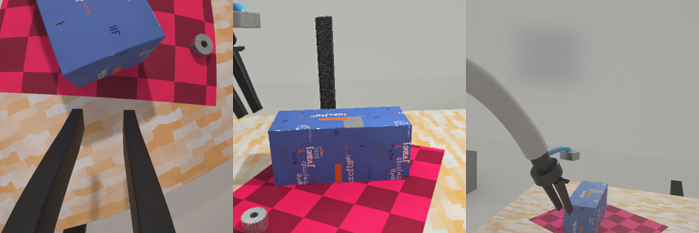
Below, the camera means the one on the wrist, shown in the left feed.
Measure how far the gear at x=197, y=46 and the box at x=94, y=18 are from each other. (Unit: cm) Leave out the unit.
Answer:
15.8
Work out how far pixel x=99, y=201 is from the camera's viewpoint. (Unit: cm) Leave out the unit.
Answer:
24.5
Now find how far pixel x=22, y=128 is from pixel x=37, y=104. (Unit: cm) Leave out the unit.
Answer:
4.1
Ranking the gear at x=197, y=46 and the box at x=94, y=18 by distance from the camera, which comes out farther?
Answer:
gear
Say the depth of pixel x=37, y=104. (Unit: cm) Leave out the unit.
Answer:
23.2
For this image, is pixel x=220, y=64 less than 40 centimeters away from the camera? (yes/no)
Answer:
Yes.
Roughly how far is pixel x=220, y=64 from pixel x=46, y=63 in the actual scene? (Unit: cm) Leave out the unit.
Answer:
25.8
